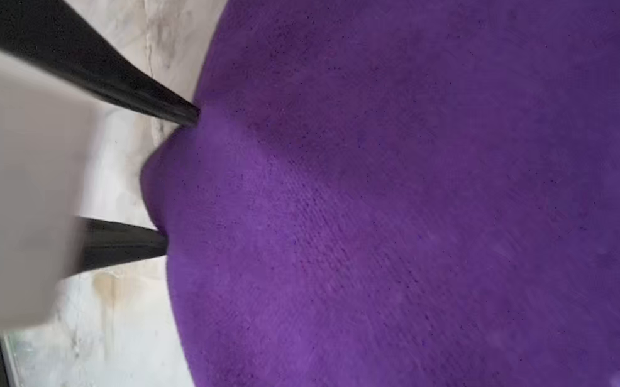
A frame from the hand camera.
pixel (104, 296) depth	20.3 cm
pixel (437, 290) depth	8.4 cm
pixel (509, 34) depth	7.6 cm
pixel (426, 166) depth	8.7 cm
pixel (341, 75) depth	10.6 cm
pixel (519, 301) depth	7.3 cm
